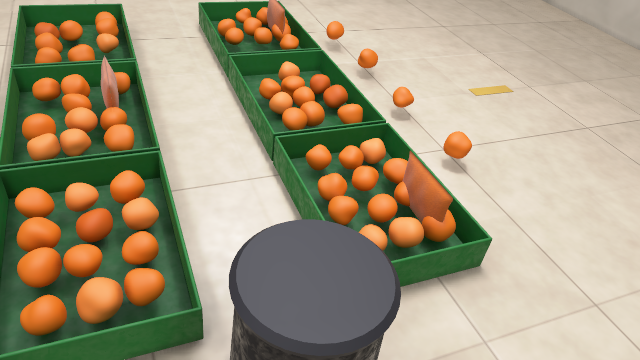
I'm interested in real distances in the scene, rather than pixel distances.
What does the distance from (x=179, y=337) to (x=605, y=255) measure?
2.01m

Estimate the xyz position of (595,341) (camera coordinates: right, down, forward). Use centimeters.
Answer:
(111.0, 65.1, 199.5)

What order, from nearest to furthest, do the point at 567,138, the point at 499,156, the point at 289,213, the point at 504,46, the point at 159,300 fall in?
1. the point at 159,300
2. the point at 289,213
3. the point at 499,156
4. the point at 567,138
5. the point at 504,46

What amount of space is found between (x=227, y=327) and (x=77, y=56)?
2090 mm

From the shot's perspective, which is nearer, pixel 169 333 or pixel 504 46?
pixel 169 333

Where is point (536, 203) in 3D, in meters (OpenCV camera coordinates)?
(1.170, 0.127, 2.674)

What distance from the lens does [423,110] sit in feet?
10.97

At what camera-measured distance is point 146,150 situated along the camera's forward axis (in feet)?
7.72

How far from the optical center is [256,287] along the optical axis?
1.31m

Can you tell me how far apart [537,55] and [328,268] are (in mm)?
3799

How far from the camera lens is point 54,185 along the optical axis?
2.25 m

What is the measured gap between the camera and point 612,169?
3037 millimetres

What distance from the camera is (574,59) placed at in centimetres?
441.5

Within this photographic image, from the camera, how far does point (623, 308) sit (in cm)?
215.2

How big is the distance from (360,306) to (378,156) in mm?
1394

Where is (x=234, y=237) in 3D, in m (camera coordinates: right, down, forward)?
(-0.382, 0.257, 2.212)

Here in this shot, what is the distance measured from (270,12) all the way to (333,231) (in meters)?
2.72

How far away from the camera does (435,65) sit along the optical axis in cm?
395.4

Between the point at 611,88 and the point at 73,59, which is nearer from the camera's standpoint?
the point at 73,59

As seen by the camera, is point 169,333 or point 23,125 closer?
point 169,333

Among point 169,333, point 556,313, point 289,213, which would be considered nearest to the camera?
point 169,333

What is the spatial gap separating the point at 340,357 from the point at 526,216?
5.554 feet

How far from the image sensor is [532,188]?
9.118ft
